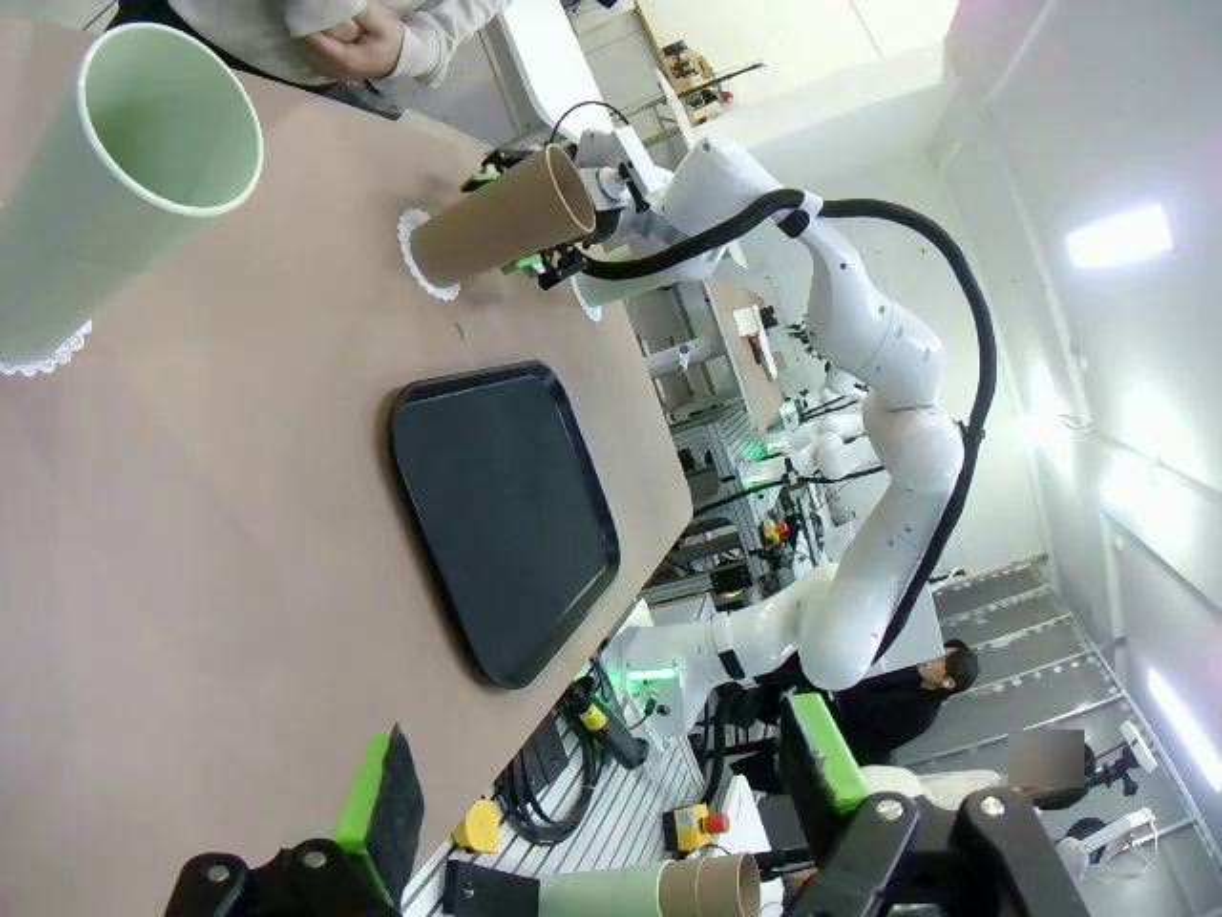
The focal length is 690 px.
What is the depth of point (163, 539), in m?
0.305
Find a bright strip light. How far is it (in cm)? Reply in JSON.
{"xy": [1135, 234], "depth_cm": 232.9}
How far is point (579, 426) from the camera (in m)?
0.855
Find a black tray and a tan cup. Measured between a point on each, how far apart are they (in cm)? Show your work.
Black tray: at (503, 491), depth ≈ 63.9 cm
Tan cup: at (537, 209), depth ≈ 56.1 cm
Difference across the image ≈ 24.6 cm
Depth difference = 63.9 - 56.1 = 7.8 cm
Straight-line distance = √(difference across the image² + depth difference²) = √(24.6² + 7.8²) = 25.8 cm
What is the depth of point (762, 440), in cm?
262.2
